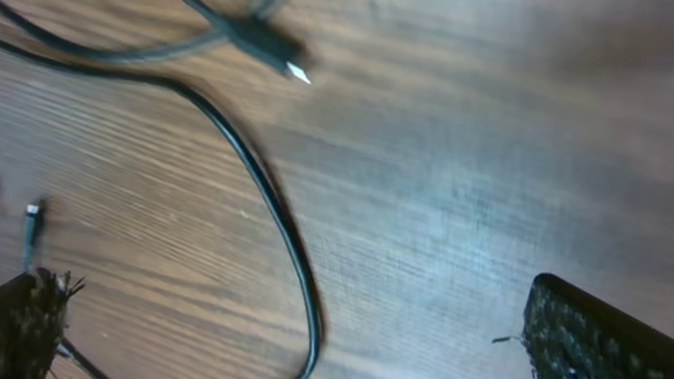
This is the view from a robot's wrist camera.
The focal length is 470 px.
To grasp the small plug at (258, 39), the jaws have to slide left.
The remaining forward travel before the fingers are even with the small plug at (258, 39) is 9.3cm.
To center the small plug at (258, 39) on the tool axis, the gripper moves 1.6cm left and 2.9cm up.
